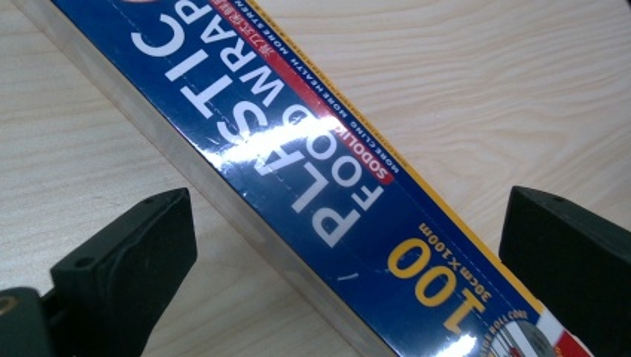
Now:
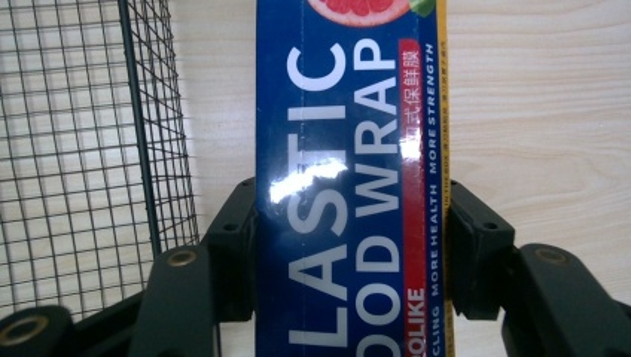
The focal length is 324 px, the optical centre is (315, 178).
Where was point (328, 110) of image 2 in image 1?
moved
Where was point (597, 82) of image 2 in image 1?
[415, 68]
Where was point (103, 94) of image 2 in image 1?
out of view
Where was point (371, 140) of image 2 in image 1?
moved
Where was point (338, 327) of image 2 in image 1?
moved
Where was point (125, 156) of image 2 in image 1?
out of view
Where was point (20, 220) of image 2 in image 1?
out of view
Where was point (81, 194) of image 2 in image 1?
out of view
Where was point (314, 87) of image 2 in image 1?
moved
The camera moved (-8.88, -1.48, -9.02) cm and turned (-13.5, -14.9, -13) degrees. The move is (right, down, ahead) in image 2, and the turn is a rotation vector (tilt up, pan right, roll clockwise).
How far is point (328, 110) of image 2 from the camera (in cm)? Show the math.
Same point in image 1: it moved, so can't triangulate
Estimated depth ≈ 7.8 cm
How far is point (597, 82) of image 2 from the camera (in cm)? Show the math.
Same point in image 1: (415, 68)
Lens distortion: small
Without the rotation = (415, 68) rotated by (13.5, 14.9, 13) degrees = (578, -6)
Shift in y = -6 - 82 = -88 px
Pixels from centre = -6 - 178 = -184 px
Depth = (focal length * move down - pixels from centre * move ahead) / shift = (324 * (-1.48) - (-184) * (-9.02)) / (-88) = (-479.52 - 1659.68) / (-88) = -2139.2 / (-88) = 24.3 cm
